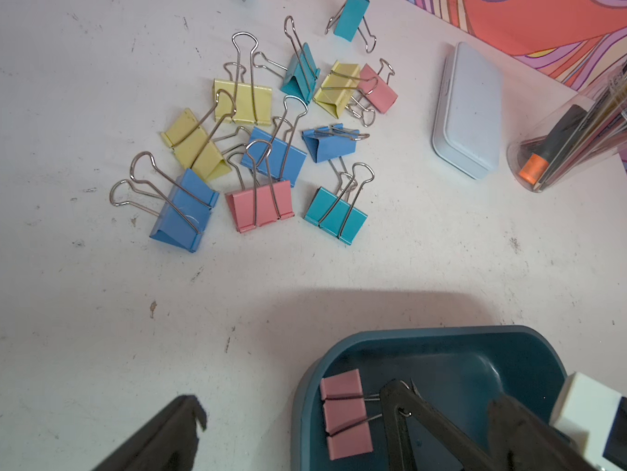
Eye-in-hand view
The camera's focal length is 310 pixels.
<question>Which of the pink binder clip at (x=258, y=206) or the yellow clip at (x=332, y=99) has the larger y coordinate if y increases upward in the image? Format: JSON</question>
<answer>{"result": "the yellow clip"}</answer>
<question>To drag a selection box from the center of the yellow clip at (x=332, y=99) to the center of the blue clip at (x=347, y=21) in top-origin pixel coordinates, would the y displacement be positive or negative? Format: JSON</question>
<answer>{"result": "negative"}</answer>
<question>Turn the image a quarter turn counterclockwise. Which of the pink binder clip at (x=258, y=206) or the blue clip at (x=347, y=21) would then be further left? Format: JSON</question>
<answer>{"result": "the blue clip"}</answer>
